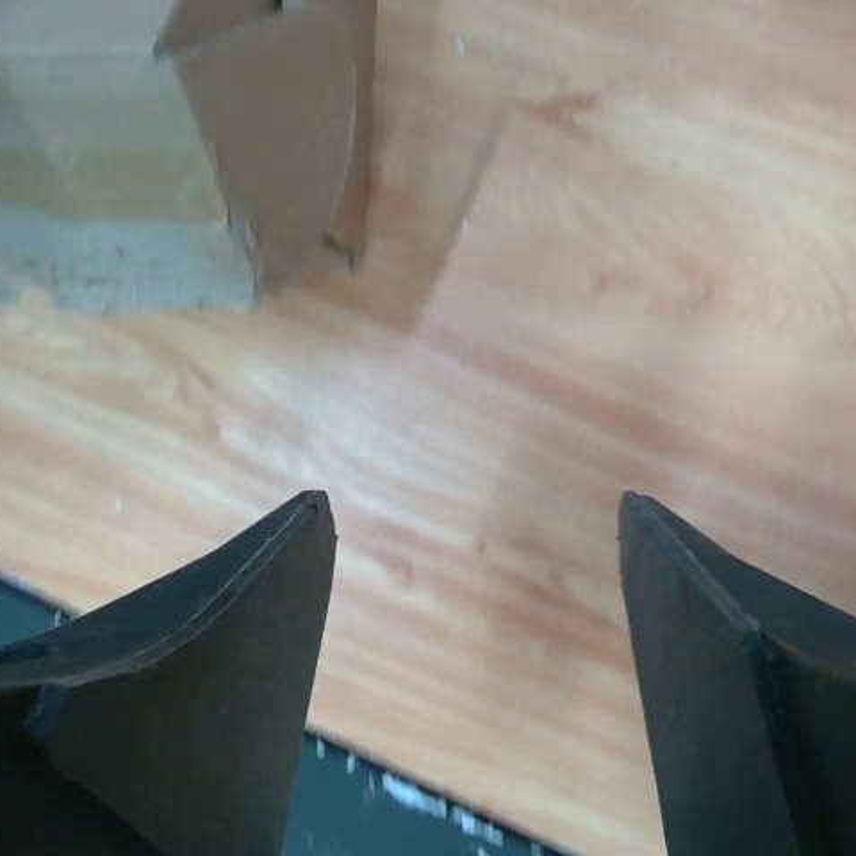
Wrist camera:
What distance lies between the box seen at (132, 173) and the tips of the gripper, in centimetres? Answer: 9.2 cm
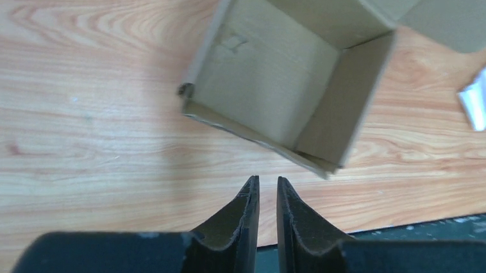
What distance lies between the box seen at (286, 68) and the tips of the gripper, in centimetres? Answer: 11.4 cm
